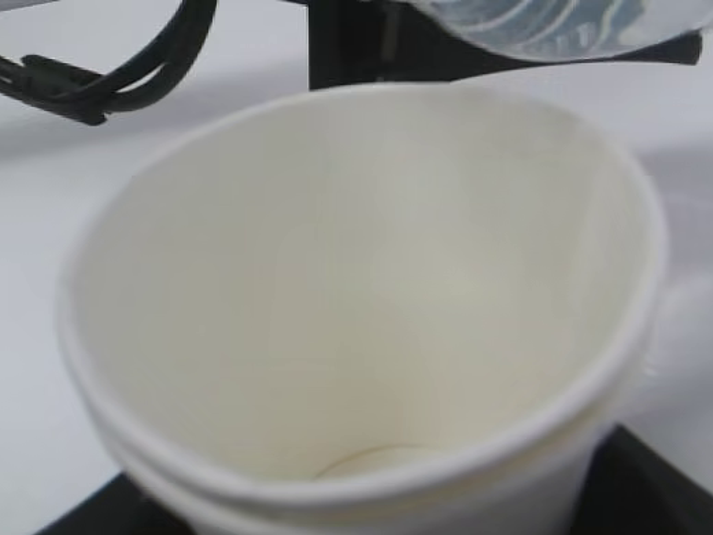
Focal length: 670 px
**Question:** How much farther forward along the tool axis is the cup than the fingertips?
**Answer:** Roughly 1.8 centimetres ahead of the tips.

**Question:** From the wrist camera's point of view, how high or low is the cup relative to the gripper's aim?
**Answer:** Around 1.7 centimetres up, I think.

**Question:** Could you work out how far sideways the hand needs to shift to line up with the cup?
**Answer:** From here, 0.6 centimetres left.

